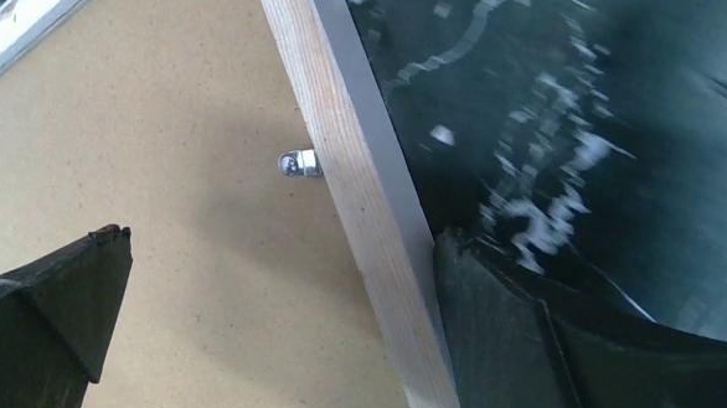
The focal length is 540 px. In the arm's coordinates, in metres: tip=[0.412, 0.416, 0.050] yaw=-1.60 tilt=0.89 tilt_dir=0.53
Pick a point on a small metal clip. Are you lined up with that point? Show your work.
Small metal clip: pixel (298, 163)
Going straight down, the gripper lands at: (314, 222)
Error right in the image ≈ -0.004 m
Error up in the image ≈ 0.019 m
Image right, in the arm's axes = (cos(yaw), sin(yaw)) = (cos(-1.60), sin(-1.60)) = (-0.029, -1.000)
Image up, in the arm's axes = (-sin(yaw), cos(yaw)) = (1.000, -0.029)
Move = error right × image right + error up × image up = -0.004 × (-0.029, -1.000) + 0.019 × (1.000, -0.029) = (0.019, 0.003) m
New position = tip + move = (0.412, 0.416) + (0.019, 0.003) = (0.431, 0.419) m
Distance to move = √(0.019² + 0.003²) = 0.019 m
Lined up (within 0.02 m)? 0.019 < 0.02, so yes
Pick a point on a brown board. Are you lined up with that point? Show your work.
Brown board: pixel (134, 125)
Going straight down, the gripper lands at: (314, 222)
Error right in the image ≈ -0.076 m
Error up in the image ≈ 0.028 m
Image right, in the arm's axes = (cos(yaw), sin(yaw)) = (cos(-1.60), sin(-1.60)) = (-0.029, -1.000)
Image up, in the arm's axes = (-sin(yaw), cos(yaw)) = (1.000, -0.029)
Move = error right × image right + error up × image up = -0.076 × (-0.029, -1.000) + 0.028 × (1.000, -0.029) = (0.030, 0.075) m
New position = tip + move = (0.412, 0.416) + (0.030, 0.075) = (0.442, 0.491) m
Distance to move = √(0.030² + 0.075²) = 0.081 m
Lined up (within 0.02 m)? 0.081 ≥ 0.02, so no
